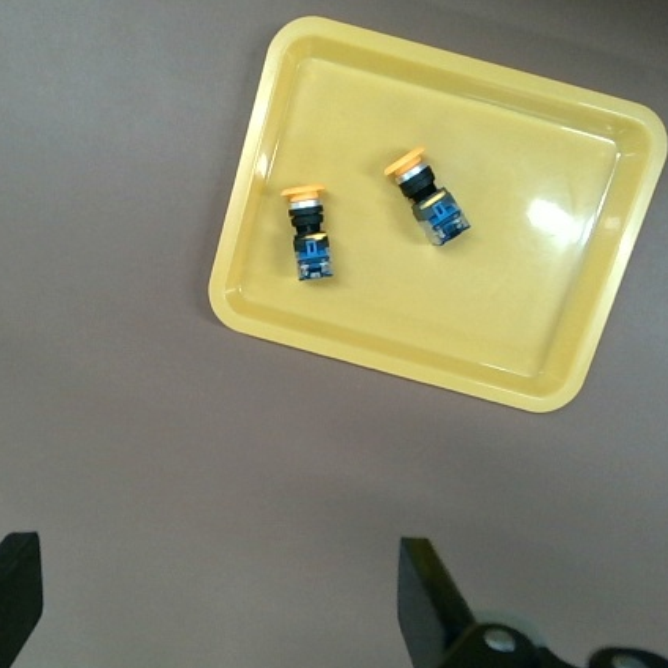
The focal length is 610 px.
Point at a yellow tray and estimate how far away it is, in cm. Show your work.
Location: (497, 317)
Endpoints: (238, 164), (624, 268)
Size in the image = √((624 - 238)² + (268 - 164)²) = 400 px
True size ≈ 33.6 cm
Depth = focal length · true size / size in the image = 610 · 33.6 / 400 = 51.2 cm
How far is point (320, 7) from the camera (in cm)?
50.8
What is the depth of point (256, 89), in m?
0.522
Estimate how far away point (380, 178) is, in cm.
52.7
